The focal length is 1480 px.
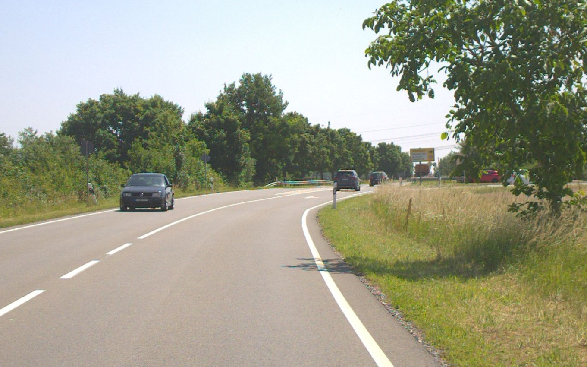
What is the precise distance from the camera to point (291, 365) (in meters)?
11.6

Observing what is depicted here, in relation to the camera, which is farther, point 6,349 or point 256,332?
point 256,332

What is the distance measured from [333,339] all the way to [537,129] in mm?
10593

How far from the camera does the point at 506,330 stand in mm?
14695

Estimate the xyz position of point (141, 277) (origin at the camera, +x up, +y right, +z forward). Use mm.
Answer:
(-1283, -2085, 20198)

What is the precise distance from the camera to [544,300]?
16.6 metres

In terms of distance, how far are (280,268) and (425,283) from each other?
2857mm

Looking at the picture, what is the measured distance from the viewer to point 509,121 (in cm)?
2562

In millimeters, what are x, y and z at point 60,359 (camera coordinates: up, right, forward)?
(-1387, -1850, 11688)

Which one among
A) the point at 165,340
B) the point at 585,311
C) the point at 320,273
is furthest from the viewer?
the point at 320,273

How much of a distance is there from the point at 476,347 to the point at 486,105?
439 inches

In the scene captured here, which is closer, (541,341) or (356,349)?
(356,349)

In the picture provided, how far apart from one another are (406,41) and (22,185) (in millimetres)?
32323

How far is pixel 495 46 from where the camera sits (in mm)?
24884

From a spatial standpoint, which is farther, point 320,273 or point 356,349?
point 320,273

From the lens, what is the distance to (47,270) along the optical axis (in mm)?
21872

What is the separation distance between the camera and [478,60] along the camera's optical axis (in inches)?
931

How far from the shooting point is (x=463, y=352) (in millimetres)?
12460

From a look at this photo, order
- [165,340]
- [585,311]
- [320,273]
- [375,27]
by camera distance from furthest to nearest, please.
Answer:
[375,27], [320,273], [585,311], [165,340]

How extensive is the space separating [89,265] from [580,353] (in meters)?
11.9

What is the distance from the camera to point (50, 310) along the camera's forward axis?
1564 centimetres

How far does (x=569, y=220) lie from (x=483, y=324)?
30.4 feet

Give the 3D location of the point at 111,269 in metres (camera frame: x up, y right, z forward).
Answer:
(-1.27, -2.71, 21.98)
